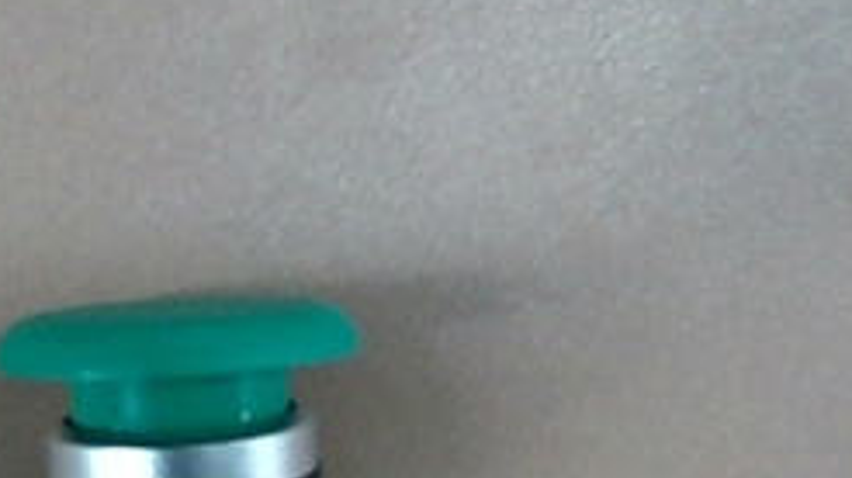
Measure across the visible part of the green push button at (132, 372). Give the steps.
True span ≈ 2.9 cm
Edge pixels: (1, 372), (289, 372)
Span in pixels = 289 − 1 = 288 px
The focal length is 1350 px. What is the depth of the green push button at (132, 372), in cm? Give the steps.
Distance from the camera = focal length × true span ÷ span in pixels = 1350 × 2.9 ÷ 288 = 13.6 cm
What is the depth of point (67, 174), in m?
0.158
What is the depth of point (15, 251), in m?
0.158
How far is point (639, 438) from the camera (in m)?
0.159
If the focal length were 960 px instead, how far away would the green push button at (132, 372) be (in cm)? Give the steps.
Distance from the camera = focal length × true span ÷ span in pixels = 960 × 2.9 ÷ 288 = 9.7 cm
